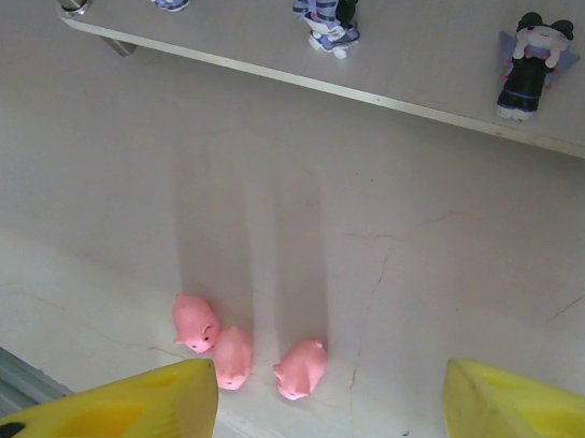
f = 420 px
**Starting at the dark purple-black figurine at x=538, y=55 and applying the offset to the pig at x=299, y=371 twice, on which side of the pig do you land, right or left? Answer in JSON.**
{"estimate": "left"}

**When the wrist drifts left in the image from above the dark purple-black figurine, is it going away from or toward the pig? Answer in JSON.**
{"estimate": "toward"}

